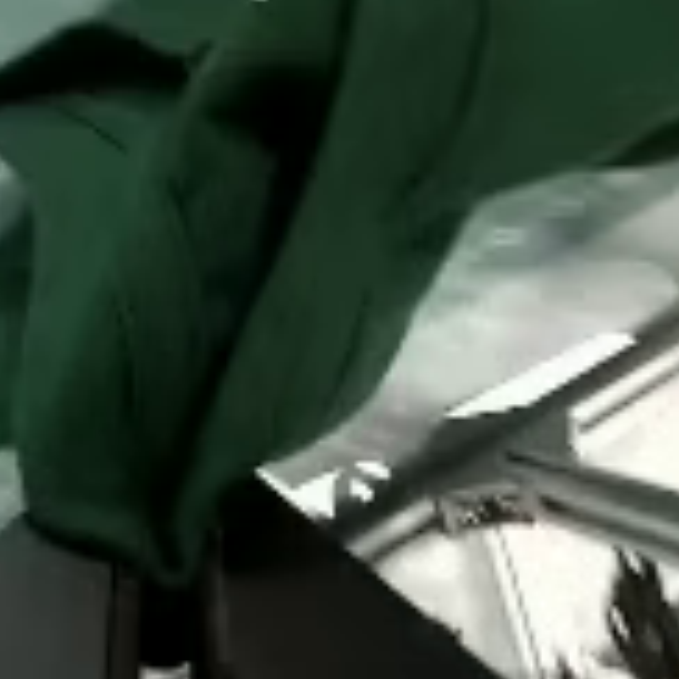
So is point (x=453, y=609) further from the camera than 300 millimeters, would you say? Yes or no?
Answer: Yes.
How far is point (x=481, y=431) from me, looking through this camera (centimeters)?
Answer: 56.4 centimeters.
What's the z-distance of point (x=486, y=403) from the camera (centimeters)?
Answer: 56.7 centimeters.
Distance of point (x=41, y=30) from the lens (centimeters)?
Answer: 44.7 centimeters.
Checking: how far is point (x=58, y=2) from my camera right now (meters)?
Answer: 0.450 meters.
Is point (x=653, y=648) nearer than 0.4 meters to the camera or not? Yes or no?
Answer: No.
